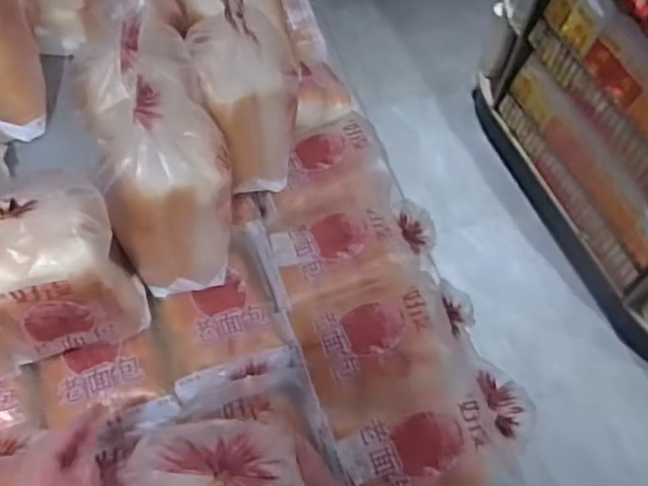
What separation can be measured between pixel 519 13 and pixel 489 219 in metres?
0.625

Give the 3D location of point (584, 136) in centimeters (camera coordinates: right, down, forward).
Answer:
(72.3, -29.4, 172.4)

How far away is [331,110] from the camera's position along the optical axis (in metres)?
0.943

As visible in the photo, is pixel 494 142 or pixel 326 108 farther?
pixel 494 142

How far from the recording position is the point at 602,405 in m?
1.650

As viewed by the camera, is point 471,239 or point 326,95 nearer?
point 326,95

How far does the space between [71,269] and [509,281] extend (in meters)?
1.420

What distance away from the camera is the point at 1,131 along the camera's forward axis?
628mm

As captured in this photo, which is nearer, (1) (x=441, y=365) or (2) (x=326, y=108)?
(1) (x=441, y=365)

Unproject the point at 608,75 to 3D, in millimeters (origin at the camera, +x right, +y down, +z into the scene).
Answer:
(739, -434, 1616)

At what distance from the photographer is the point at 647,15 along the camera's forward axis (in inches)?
57.95

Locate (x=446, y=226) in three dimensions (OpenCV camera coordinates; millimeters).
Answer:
(380, -52, 1916)

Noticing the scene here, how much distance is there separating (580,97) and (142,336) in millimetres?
1464

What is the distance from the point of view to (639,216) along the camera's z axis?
156.0 cm

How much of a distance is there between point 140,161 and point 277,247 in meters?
0.239

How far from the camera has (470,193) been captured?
1906 mm

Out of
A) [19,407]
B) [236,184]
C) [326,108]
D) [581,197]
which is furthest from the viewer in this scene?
[581,197]

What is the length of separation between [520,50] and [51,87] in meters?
1.554

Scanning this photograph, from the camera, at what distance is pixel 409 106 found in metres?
2.184

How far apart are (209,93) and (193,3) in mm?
155

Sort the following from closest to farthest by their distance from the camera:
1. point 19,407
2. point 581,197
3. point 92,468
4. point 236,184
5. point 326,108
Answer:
point 92,468 → point 19,407 → point 236,184 → point 326,108 → point 581,197

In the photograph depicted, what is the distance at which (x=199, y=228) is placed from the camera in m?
0.661

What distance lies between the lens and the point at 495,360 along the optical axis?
1781 millimetres
